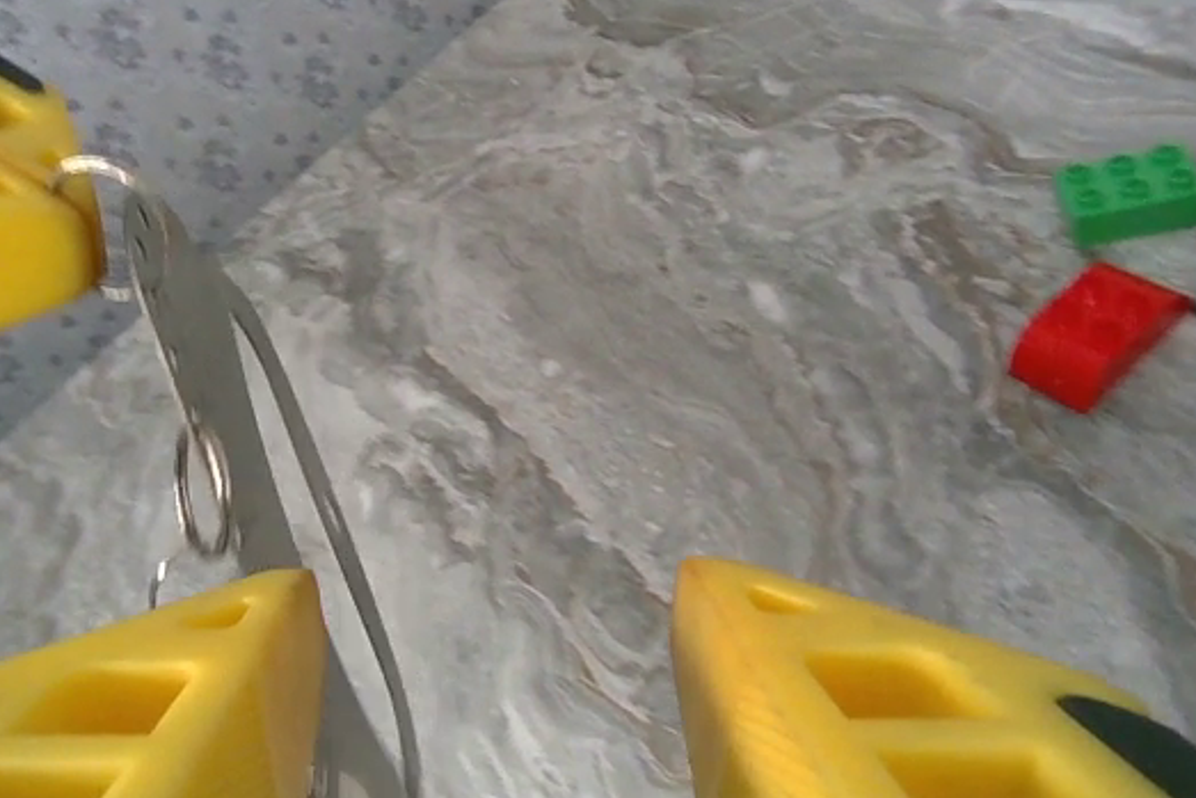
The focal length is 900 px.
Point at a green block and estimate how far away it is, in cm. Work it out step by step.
Location: (1121, 197)
Edges: (1126, 154), (1142, 235)
Apparent span = √((1142 - 1126)² + (235 - 154)²) = 83 px
Physical span ≈ 3.5 cm
Depth = focal length × physical span / apparent span = 900 × 3.5 / 83 = 38.0 cm
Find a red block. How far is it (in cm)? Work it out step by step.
Location: (1112, 314)
Edges: (1036, 389), (1146, 279)
Apparent span = √((1146 - 1036)² + (389 - 279)²) = 156 px
Physical span ≈ 5.8 cm
Depth = focal length × physical span / apparent span = 900 × 5.8 / 156 = 33.5 cm
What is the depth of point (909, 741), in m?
0.059
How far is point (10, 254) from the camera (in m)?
0.132
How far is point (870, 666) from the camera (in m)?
0.071
